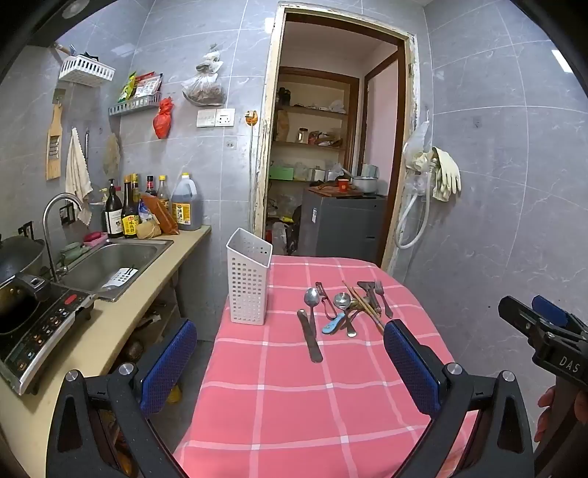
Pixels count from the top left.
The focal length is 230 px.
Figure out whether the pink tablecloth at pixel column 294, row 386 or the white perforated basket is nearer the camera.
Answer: the pink tablecloth
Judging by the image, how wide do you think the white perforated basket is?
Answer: about 0.074 metres
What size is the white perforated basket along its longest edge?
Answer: about 0.194 metres
